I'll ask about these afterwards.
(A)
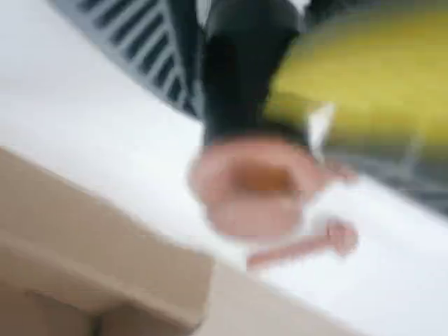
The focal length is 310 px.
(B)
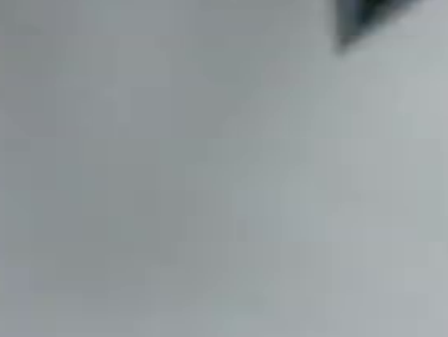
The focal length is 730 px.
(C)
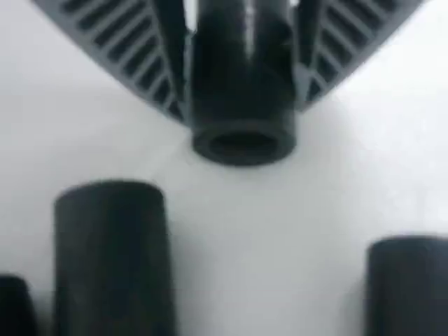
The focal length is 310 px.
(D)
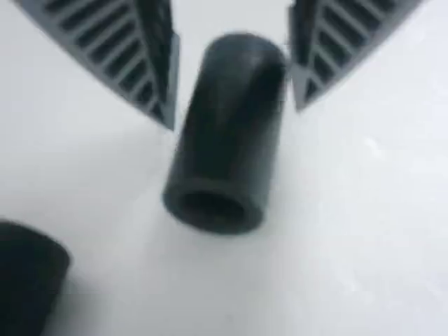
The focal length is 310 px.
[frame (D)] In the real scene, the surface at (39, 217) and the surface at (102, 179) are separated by 0.045 meters, point to point.
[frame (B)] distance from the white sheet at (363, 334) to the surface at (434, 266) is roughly 0.040 meters
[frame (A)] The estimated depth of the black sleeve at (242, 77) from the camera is 0.107 meters.
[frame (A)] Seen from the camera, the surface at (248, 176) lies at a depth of 0.091 meters.
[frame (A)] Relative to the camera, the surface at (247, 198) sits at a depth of 0.088 meters.
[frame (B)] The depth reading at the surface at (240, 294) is 0.300 meters.
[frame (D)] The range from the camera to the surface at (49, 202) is 0.154 meters.
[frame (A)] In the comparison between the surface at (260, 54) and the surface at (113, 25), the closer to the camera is the surface at (113, 25).
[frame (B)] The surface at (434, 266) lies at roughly 0.283 meters from the camera.
